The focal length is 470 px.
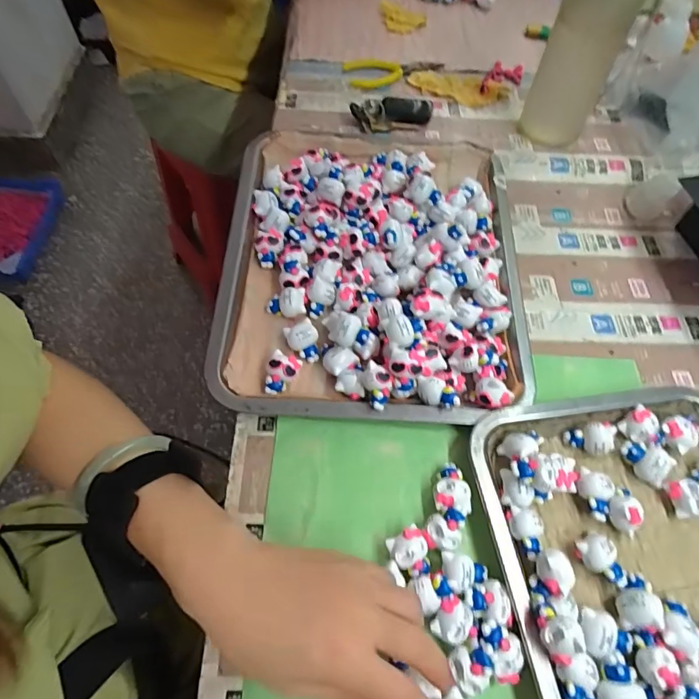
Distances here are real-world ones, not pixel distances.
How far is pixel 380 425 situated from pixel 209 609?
0.596 ft

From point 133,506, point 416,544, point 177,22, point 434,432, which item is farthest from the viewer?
point 177,22

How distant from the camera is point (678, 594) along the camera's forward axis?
1.032ft

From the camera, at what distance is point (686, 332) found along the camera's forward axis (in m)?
0.432

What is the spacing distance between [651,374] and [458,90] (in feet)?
1.305

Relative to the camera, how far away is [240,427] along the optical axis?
1.199 feet

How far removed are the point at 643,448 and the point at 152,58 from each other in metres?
0.888

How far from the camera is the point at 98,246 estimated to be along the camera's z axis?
151.6 centimetres

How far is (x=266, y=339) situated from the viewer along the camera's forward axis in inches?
15.74

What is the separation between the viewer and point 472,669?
26.9cm

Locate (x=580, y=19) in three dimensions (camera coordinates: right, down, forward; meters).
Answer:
(0.212, -0.303, 0.440)

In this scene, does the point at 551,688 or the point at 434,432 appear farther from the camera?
the point at 434,432

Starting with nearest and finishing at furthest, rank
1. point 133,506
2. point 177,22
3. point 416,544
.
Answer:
point 133,506 < point 416,544 < point 177,22

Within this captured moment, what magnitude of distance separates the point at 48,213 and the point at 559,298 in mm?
1724

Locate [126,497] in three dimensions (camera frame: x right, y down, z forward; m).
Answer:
(-0.127, 0.085, 0.266)

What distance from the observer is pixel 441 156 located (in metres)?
0.501

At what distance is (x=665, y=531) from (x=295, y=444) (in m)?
0.277

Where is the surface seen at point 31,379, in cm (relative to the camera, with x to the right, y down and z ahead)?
(-18.1, 1.7, 26.8)

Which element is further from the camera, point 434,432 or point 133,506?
point 434,432

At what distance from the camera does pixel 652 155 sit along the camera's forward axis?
20.52 inches

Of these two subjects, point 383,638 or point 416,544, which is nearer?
point 383,638

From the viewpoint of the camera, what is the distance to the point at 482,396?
35.6 cm

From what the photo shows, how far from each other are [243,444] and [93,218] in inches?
60.60
